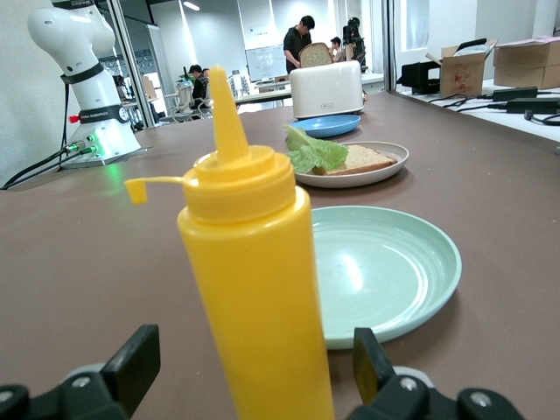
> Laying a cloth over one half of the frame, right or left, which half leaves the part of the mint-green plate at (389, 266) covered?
right
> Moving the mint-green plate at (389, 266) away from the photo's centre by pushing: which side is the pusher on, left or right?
left
